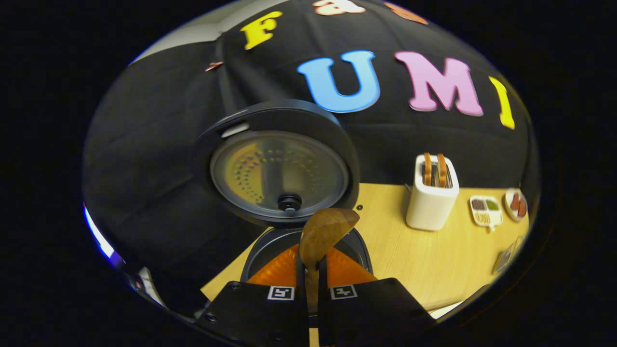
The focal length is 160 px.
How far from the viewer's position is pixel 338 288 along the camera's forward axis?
0.061 meters

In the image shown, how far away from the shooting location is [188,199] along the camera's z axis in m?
0.751

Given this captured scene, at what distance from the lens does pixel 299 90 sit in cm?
58.3

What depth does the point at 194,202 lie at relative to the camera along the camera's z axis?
2.558 feet

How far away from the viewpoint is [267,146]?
6.34 inches

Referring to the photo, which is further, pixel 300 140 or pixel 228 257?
pixel 228 257

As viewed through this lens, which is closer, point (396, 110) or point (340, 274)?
point (340, 274)

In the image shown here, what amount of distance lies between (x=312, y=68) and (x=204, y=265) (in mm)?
1516

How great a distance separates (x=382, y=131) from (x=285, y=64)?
54.5 cm

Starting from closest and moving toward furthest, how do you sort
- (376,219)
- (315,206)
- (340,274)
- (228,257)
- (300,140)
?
(340,274) → (300,140) → (315,206) → (376,219) → (228,257)

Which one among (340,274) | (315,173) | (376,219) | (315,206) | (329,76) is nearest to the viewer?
(340,274)

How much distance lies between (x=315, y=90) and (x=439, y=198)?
0.632 metres

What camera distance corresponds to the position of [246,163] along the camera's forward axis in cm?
18.2

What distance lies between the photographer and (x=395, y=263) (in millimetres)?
288

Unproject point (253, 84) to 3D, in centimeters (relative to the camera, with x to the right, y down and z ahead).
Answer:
(-26.3, -49.0, 56.6)

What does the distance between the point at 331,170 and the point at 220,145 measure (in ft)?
0.448

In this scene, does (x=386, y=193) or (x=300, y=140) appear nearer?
(x=300, y=140)

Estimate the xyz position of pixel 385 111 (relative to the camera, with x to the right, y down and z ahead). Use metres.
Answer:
(0.304, -0.300, 0.515)

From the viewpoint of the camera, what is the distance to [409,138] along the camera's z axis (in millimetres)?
529

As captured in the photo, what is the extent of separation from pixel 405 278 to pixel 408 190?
38.8 cm

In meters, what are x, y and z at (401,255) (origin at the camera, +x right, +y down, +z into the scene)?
(0.241, 0.233, 0.302)

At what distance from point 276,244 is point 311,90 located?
0.650 m

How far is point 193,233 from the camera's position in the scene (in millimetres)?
759
